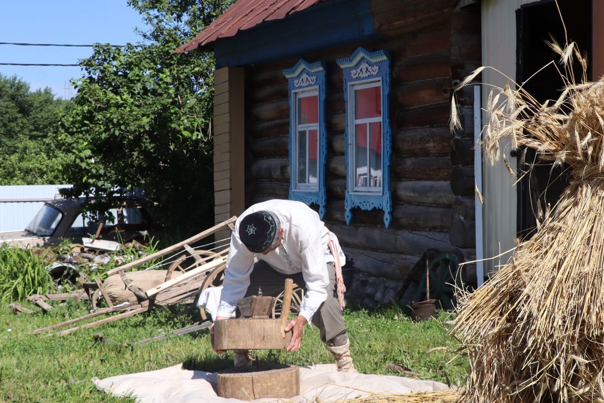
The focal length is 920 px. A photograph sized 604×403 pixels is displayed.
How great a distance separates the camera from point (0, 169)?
5032 cm

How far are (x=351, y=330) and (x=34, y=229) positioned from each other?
9.09 m

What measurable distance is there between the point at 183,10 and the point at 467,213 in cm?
1418

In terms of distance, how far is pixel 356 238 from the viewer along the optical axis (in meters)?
11.6

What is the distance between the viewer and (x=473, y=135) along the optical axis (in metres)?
9.16

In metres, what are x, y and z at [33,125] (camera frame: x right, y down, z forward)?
(-18.86, -5.33, 66.06)

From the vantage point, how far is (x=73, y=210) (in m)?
15.7

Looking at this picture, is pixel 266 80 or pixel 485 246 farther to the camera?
pixel 266 80

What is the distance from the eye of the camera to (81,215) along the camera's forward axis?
52.2 feet

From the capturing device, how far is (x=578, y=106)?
11.2ft

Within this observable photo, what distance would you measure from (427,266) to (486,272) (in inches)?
29.6

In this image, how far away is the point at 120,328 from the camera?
930cm

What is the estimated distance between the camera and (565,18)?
353 inches

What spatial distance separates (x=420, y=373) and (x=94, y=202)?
10.3m

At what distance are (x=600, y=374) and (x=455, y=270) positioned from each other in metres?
6.27

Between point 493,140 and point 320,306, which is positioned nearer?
point 493,140

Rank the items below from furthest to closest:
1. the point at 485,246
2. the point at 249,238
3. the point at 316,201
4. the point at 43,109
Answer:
the point at 43,109, the point at 316,201, the point at 485,246, the point at 249,238

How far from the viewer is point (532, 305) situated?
3.29 m

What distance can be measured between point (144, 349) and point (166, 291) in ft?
5.43

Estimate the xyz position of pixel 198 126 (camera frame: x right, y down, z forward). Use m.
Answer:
(-1.78, -1.29, 16.13)

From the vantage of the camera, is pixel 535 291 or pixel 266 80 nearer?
pixel 535 291

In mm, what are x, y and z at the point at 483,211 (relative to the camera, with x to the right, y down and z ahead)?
(1847, 105, 9294)

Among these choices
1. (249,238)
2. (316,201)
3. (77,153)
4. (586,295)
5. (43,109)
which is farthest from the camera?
(43,109)
